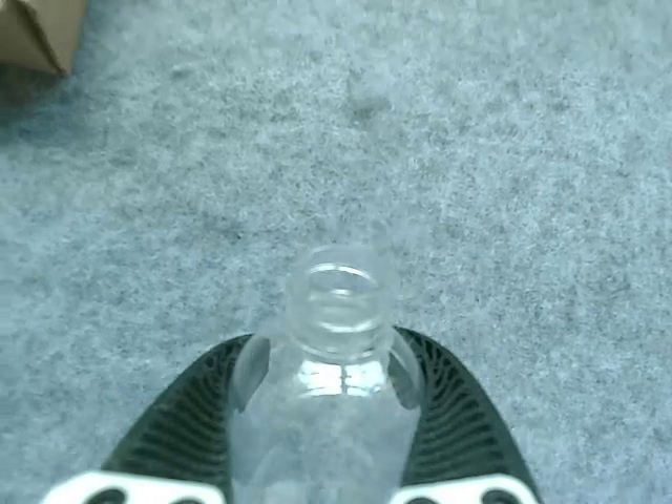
> Pixel 159,256 is how far from the camera?
Approx. 15.0 centimetres.
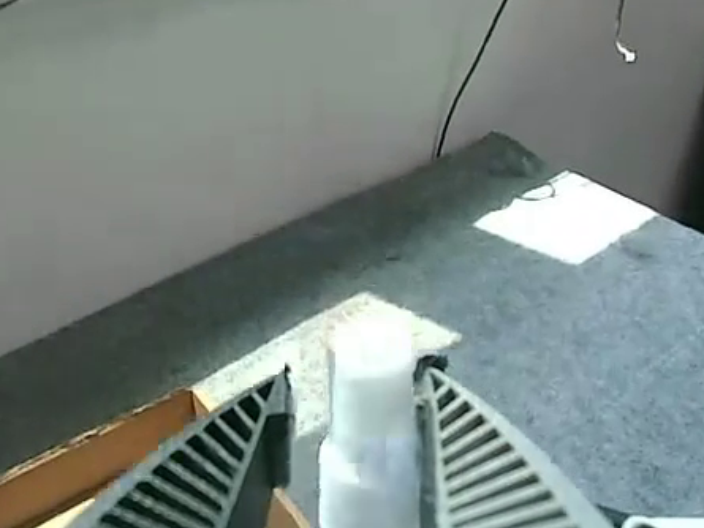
> The open cardboard box @ 75,484 is how far from the camera?
Approx. 41.1 centimetres.
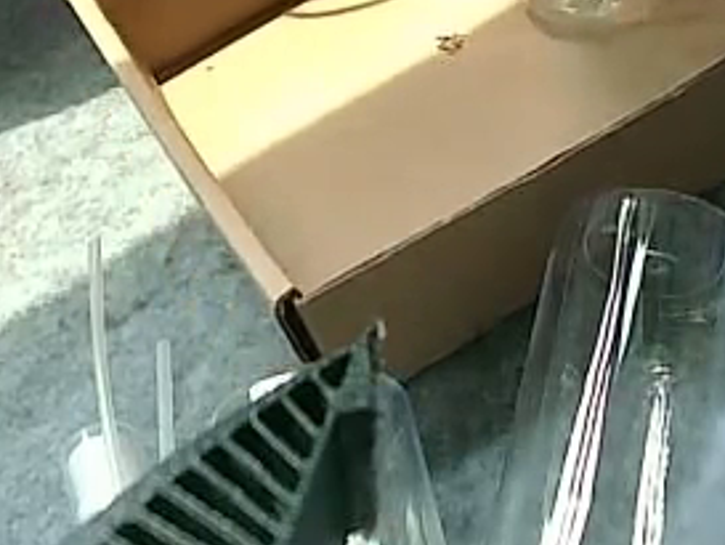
> Pixel 670,309 is how far from the camera?
Approx. 24.9 centimetres.
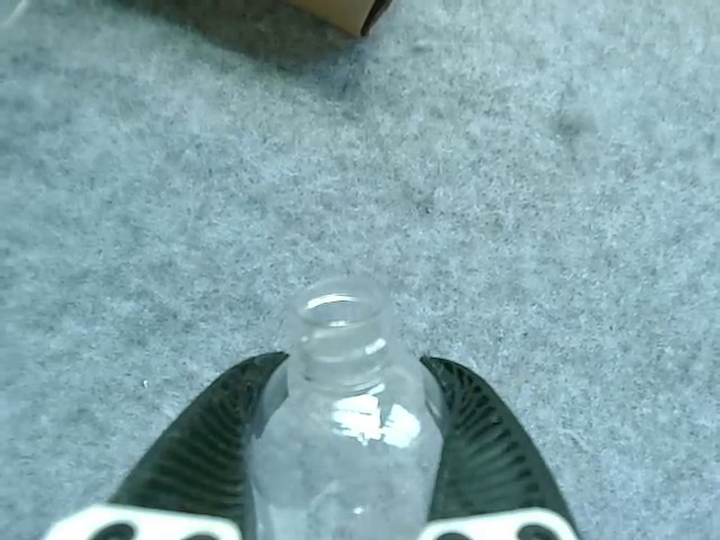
> Pixel 574,269 is how far from the camera?
Approx. 19.8 centimetres.
